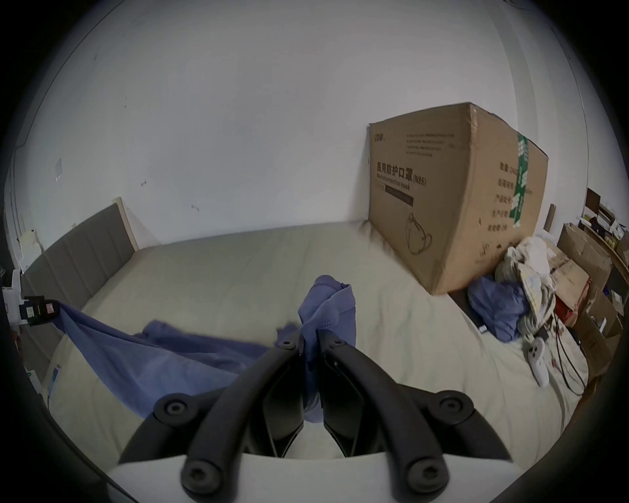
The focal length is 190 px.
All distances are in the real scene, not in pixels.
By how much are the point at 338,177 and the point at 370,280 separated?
1.836ft

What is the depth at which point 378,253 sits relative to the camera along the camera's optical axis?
65.5 centimetres

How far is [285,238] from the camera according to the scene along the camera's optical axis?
2.666 ft

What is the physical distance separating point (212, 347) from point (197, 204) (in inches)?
31.37

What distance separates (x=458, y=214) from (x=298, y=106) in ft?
2.53

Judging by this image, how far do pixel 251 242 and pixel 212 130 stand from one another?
1.925 feet

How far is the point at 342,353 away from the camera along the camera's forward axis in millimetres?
77

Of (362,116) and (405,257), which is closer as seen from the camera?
(405,257)

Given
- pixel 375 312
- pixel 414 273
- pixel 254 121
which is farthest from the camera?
pixel 254 121

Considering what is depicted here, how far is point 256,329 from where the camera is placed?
397 mm

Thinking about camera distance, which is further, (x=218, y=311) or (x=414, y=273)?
(x=414, y=273)

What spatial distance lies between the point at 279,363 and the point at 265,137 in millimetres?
897

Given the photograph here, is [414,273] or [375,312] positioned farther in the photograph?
[414,273]

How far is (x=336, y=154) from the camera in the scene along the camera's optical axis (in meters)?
0.80

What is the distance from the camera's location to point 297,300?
1.564ft

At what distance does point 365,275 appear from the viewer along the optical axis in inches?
21.67

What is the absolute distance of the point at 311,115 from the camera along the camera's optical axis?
0.70 metres

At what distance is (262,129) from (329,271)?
692mm

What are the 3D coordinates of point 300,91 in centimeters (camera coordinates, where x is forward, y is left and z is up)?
(63.1, 6.5, 72.0)

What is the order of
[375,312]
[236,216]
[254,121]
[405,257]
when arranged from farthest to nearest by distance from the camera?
[236,216]
[254,121]
[405,257]
[375,312]

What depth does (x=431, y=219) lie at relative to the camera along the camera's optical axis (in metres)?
0.44

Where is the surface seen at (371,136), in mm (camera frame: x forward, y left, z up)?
(740, -267, 541)

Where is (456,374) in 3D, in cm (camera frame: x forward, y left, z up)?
(24.2, -28.1, -24.2)
